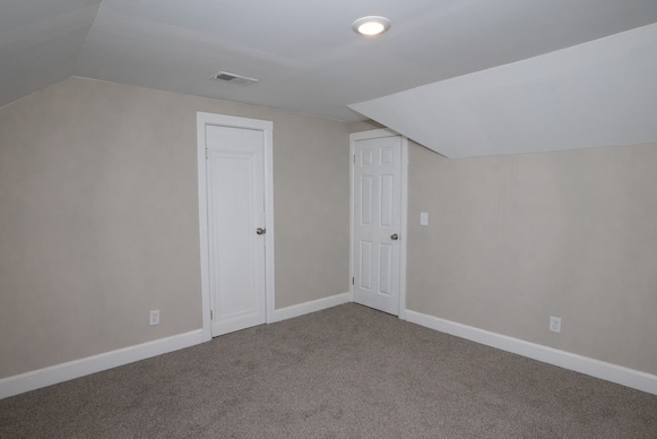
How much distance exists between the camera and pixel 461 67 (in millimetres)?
2455

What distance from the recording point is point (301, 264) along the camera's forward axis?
166 inches

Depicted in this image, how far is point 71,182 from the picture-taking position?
2.77 meters

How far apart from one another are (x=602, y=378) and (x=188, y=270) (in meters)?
3.49

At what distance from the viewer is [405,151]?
13.1ft

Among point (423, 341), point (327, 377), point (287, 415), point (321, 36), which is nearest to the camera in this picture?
point (321, 36)

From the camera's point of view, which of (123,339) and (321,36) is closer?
(321,36)

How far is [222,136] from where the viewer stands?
11.6 ft

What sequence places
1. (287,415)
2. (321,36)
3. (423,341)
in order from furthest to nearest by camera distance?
1. (423,341)
2. (287,415)
3. (321,36)

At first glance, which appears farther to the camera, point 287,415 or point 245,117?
point 245,117

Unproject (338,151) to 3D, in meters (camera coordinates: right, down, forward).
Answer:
(0.12, -0.85, 4.49)

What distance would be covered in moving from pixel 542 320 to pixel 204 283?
3012 mm

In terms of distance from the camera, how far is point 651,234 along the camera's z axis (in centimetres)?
254

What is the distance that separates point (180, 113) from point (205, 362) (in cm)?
217

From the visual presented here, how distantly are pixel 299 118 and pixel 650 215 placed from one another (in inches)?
126

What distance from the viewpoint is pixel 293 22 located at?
1825 millimetres

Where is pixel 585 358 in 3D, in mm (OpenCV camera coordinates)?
(1996, 1076, 2854)

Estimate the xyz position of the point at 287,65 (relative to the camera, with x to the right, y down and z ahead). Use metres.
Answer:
(-0.28, -1.05, 2.46)

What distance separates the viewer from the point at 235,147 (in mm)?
3637

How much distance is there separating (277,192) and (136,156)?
141 cm

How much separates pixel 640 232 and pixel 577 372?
1.17 m

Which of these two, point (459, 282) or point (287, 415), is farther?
point (459, 282)

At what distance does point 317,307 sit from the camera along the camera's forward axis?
4379 millimetres
